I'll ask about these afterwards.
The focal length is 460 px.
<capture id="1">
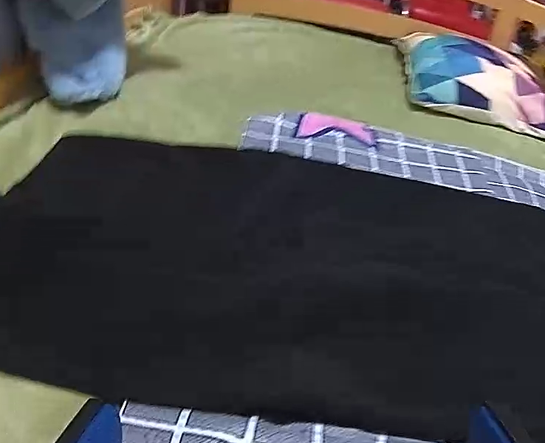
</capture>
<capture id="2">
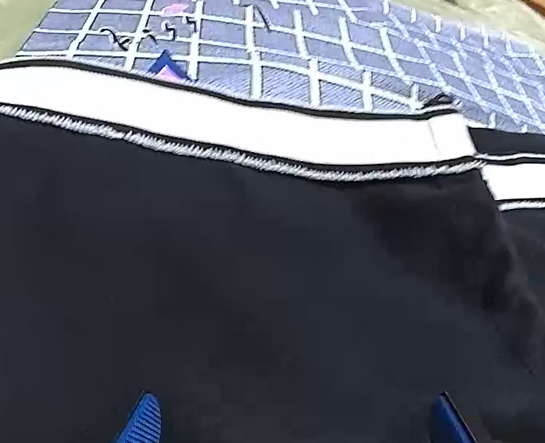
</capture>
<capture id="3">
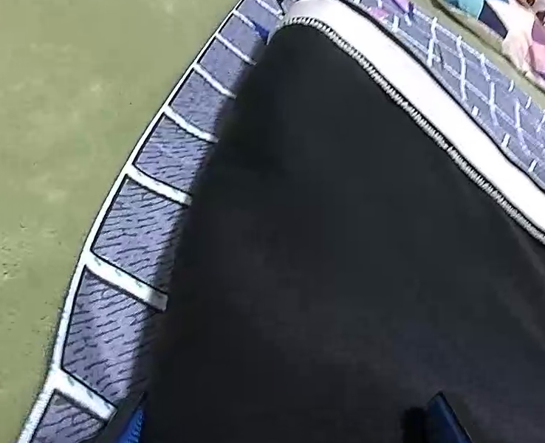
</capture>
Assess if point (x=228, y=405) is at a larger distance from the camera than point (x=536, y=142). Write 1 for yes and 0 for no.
0
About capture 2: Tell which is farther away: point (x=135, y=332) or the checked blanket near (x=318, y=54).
The checked blanket near (x=318, y=54).
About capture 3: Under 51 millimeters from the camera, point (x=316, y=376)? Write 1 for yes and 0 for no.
0
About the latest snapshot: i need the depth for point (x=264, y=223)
154 millimeters.
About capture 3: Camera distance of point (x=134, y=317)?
120 millimeters.
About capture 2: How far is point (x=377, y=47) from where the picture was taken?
390 millimeters.
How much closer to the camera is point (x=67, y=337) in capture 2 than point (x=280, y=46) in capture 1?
805 millimeters.
